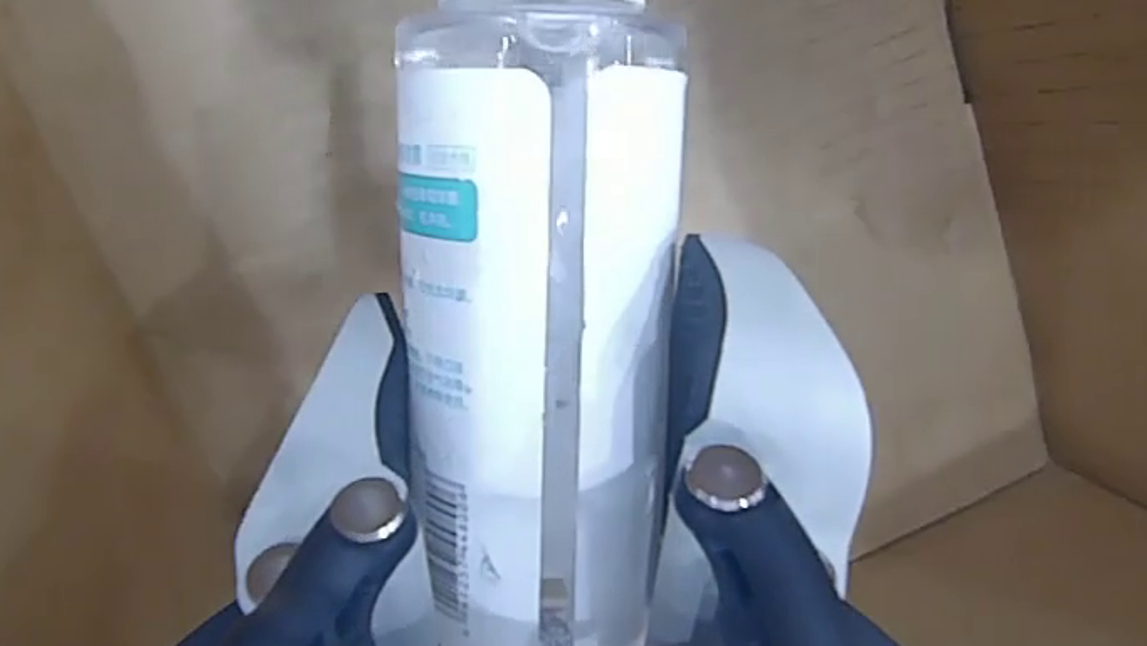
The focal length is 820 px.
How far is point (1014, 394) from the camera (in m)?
0.24
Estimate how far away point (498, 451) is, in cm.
10.2
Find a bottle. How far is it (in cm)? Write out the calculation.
Pixel: (540, 96)
Opposite edges: (398, 169), (681, 166)
Size in pixels = √((681 − 398)² + (169 − 166)²) = 283 px
Physical size ≈ 3.5 cm
Distance = focal length × physical size ÷ size in pixels = 820 × 3.5 ÷ 283 = 10.1 cm
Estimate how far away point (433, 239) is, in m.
0.10
